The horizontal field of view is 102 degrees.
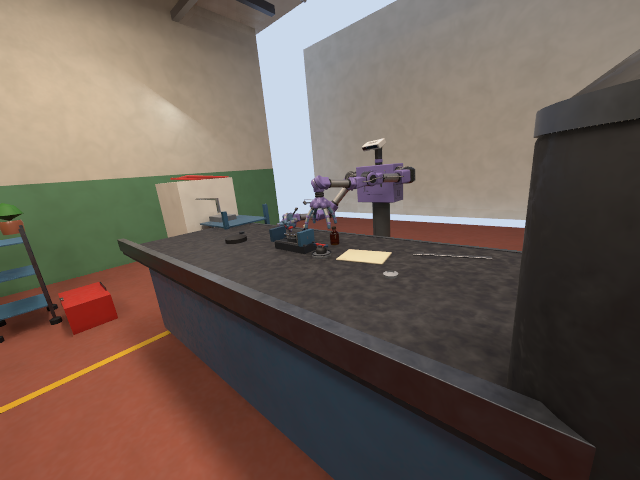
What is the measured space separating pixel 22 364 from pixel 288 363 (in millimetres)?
2734

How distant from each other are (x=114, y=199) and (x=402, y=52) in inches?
283.32

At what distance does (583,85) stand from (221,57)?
285.06 inches

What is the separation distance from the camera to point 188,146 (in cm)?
564.9

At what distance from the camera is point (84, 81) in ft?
14.203

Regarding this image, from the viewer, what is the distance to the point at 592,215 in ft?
1.105

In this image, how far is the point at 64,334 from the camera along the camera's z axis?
2703 millimetres

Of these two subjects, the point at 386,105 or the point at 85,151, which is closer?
the point at 85,151

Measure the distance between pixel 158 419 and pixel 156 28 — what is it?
6.542 meters

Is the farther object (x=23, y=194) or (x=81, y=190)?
(x=81, y=190)

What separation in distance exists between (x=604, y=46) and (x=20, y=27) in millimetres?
9161

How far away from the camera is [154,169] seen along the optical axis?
521.6 centimetres

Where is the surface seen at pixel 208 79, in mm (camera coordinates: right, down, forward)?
(-2494, -3590, 5816)

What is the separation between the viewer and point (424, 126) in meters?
6.522

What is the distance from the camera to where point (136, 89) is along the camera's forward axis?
4.863 metres

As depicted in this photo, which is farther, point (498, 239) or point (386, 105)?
point (386, 105)

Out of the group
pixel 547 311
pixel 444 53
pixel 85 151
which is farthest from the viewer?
pixel 444 53

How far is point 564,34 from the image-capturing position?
4639 mm

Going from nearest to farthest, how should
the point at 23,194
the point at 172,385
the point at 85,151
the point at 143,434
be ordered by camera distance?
the point at 143,434
the point at 172,385
the point at 23,194
the point at 85,151

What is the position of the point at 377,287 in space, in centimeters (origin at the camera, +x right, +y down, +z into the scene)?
(25.3, 20.9, 114.5)

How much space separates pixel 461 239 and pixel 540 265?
4.799m

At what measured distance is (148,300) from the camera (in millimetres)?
3333

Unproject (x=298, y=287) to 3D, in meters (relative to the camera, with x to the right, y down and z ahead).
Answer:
(-0.101, 0.222, 1.216)
